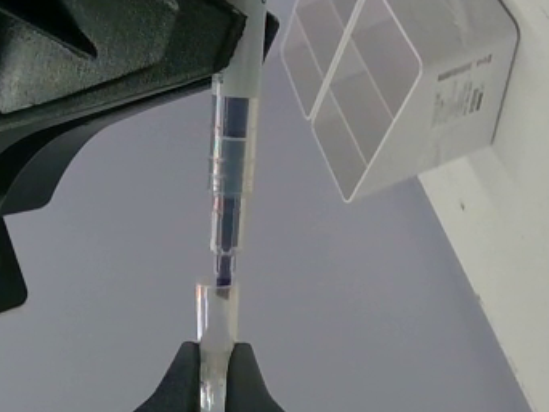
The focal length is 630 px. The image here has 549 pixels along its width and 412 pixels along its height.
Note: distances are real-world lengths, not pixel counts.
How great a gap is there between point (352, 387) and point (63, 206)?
1.687 feet

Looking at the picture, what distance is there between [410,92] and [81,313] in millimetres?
594

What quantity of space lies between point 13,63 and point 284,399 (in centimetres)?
67.9

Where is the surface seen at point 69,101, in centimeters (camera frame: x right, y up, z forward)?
(-4.5, 2.3, 14.0)

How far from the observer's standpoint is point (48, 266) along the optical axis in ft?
2.97

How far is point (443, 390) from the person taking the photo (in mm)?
743

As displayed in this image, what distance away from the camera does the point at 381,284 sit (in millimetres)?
819

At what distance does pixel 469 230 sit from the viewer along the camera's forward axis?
69.9 centimetres

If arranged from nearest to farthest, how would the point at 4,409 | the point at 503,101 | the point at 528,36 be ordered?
the point at 528,36
the point at 503,101
the point at 4,409

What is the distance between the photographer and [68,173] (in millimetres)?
981

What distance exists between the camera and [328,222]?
87.4 cm

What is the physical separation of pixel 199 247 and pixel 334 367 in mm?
257

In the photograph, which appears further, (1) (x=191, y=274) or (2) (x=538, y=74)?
(1) (x=191, y=274)

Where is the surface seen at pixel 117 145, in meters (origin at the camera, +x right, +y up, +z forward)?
(-0.248, 0.095, 0.996)

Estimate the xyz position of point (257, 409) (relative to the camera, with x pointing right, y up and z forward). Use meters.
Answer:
(-0.003, -0.033, 0.098)

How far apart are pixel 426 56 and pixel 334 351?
447 mm

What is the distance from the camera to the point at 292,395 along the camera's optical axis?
0.77 metres

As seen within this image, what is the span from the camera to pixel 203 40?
0.12 meters

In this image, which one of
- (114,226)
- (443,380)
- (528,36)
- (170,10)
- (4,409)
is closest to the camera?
(170,10)

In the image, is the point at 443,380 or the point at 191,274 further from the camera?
the point at 191,274

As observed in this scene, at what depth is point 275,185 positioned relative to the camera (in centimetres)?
91.6

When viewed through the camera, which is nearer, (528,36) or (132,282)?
(528,36)

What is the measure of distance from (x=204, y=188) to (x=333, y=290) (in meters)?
0.25
